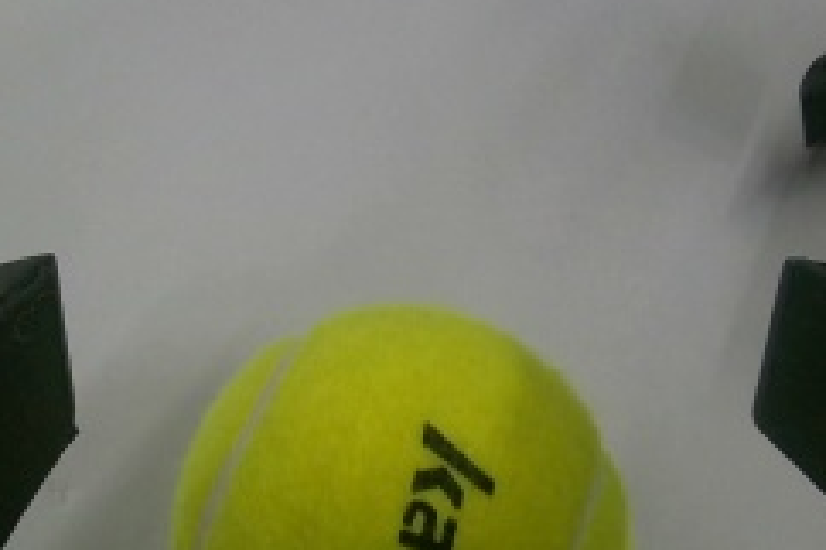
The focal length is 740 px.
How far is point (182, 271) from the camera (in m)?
0.163
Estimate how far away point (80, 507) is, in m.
0.135
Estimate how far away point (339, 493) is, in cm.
8.4
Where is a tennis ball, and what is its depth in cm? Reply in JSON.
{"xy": [401, 541], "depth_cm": 8.2}
